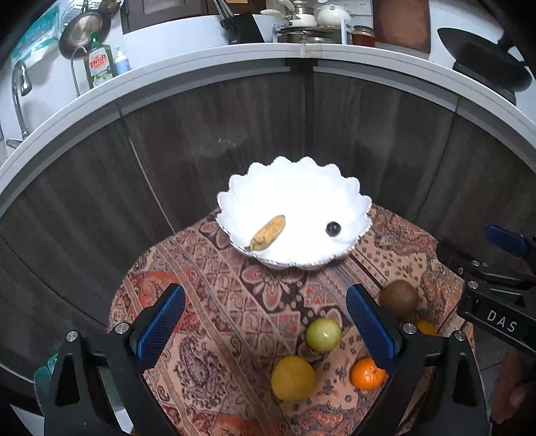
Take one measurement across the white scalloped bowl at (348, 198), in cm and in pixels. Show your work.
Actual size: about 27.1 cm
Opposite edges: (218, 212), (369, 214)
Size in the image = sqrt((369 - 218)^2 + (214 - 212)^2) = 151 px
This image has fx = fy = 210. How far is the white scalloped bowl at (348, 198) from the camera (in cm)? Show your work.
Depth = focal length * actual size / size in the image = 210 * 27.1 / 151 = 37.7 cm
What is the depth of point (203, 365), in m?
0.24
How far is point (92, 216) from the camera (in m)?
0.32
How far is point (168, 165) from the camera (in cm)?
38.1
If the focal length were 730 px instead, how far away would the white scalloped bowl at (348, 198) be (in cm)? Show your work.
Depth = focal length * actual size / size in the image = 730 * 27.1 / 151 = 131.0 cm
